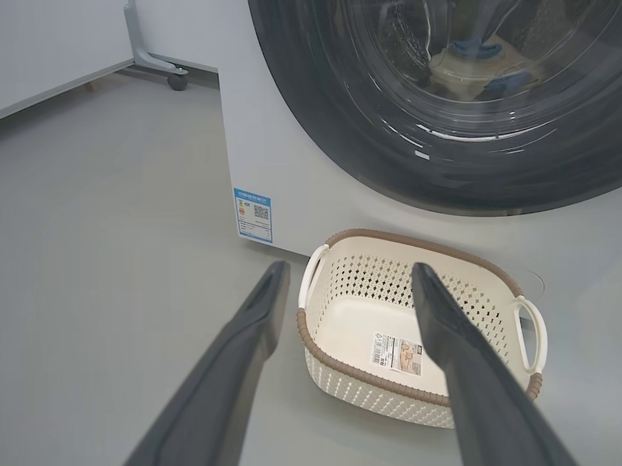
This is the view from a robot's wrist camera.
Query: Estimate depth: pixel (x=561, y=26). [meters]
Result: 0.289 meters
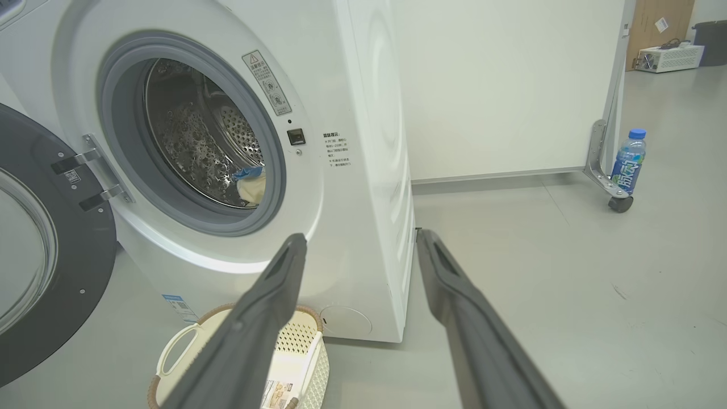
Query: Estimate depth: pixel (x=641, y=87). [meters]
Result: 1.761 meters
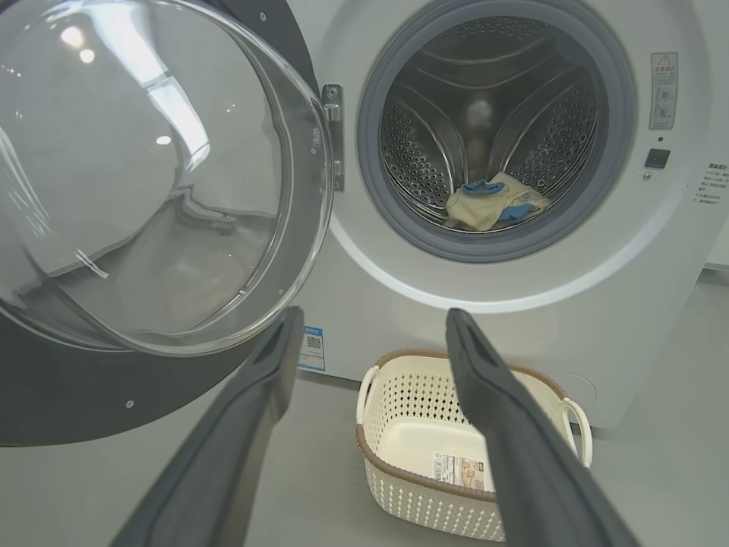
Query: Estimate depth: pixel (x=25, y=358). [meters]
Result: 0.252 meters
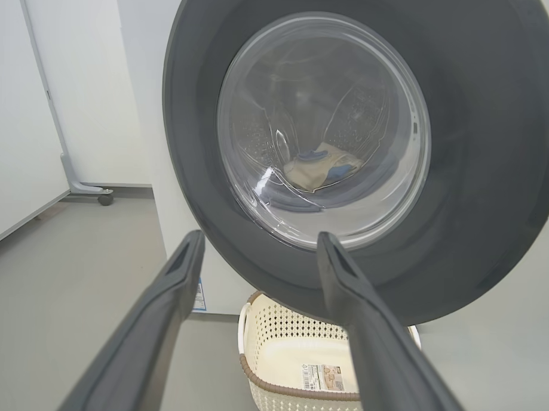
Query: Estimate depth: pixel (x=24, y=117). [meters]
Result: 0.938 meters
